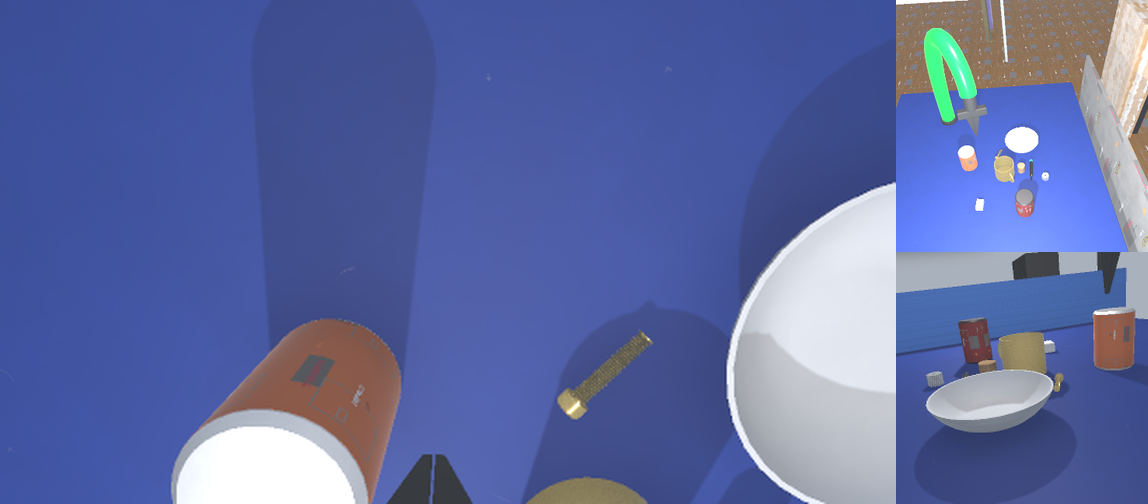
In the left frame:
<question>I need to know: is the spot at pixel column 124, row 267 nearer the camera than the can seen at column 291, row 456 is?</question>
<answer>Nope.</answer>
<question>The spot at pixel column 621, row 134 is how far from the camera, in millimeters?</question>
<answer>Around 269 millimeters.</answer>
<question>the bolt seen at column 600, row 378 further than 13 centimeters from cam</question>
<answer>Yep.</answer>
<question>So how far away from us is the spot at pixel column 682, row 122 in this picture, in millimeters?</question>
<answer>Around 267 millimeters.</answer>
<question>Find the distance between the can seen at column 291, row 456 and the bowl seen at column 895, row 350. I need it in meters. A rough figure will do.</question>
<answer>Around 0.31 meters.</answer>
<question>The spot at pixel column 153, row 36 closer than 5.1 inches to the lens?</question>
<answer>Nope.</answer>
